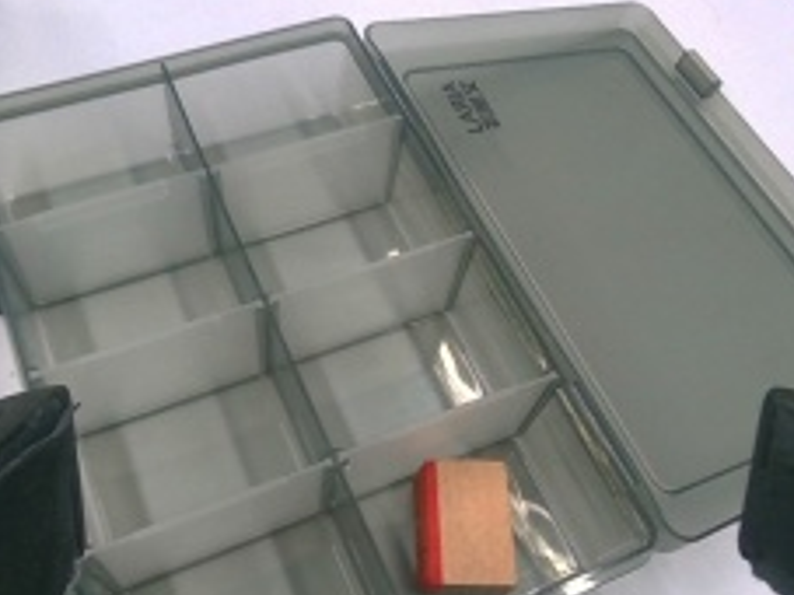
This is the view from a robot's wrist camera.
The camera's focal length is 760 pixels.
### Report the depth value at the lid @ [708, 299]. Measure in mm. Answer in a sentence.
From the lens, the lid @ [708, 299] is about 261mm away.

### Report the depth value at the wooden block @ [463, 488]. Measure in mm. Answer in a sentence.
From the lens, the wooden block @ [463, 488] is about 209mm away.

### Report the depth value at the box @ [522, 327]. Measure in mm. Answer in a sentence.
From the lens, the box @ [522, 327] is about 211mm away.

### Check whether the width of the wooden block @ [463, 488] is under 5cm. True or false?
True

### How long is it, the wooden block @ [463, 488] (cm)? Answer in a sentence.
Lengthwise, the wooden block @ [463, 488] comes in at around 3.6cm.

